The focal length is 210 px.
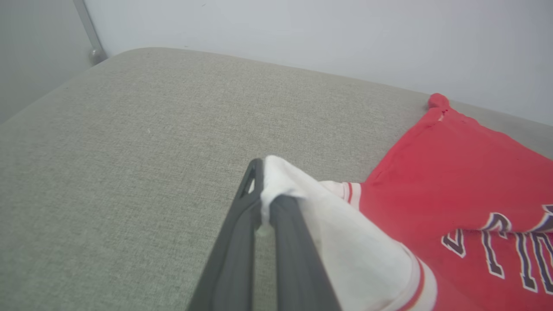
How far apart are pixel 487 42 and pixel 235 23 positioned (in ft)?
1.998

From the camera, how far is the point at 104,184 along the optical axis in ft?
0.587

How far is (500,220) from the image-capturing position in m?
0.187

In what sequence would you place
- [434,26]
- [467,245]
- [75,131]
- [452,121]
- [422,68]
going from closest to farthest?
[467,245]
[75,131]
[452,121]
[434,26]
[422,68]

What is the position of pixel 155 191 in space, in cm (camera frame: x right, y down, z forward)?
(-10.3, 3.7, 17.9)

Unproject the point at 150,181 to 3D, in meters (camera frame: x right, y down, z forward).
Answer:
(-0.111, 0.029, 0.185)

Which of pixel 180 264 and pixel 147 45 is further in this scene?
pixel 147 45

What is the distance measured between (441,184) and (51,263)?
13.58 inches

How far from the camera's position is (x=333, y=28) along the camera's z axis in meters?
0.500

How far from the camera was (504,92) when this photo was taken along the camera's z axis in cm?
53.6

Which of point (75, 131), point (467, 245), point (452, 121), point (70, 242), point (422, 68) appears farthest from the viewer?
point (422, 68)

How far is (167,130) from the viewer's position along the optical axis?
230 mm

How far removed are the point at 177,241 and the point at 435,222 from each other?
0.220 meters

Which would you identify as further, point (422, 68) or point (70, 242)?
point (422, 68)

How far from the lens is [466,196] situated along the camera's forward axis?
0.678 ft

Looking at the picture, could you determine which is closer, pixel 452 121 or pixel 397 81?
pixel 452 121

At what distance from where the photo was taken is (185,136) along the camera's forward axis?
227 mm

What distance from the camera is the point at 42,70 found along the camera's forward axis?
18.56 inches

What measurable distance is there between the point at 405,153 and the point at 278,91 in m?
0.189

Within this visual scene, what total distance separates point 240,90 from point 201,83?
6.0 cm

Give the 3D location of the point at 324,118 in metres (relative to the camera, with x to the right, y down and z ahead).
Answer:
(0.064, -0.040, 0.275)

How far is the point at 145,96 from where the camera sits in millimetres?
273

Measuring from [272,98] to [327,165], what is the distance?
0.131 metres
